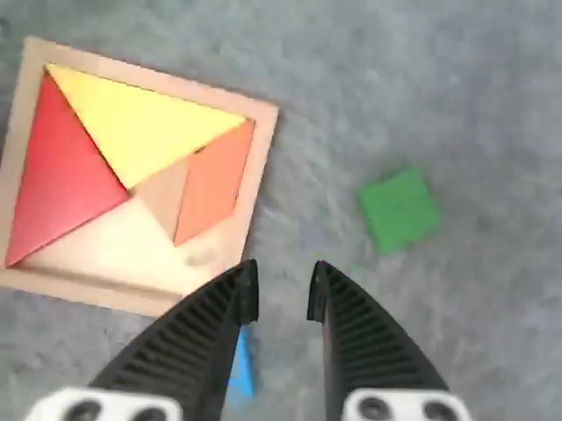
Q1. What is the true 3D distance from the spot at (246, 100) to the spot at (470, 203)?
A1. Estimated: 14.2 cm.

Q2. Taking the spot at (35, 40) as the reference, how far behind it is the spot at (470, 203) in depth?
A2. It's 3.7 cm farther away.

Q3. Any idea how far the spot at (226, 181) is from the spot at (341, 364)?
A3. Just about 13.7 cm.

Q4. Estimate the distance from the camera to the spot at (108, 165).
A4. I'd say 20.3 cm.

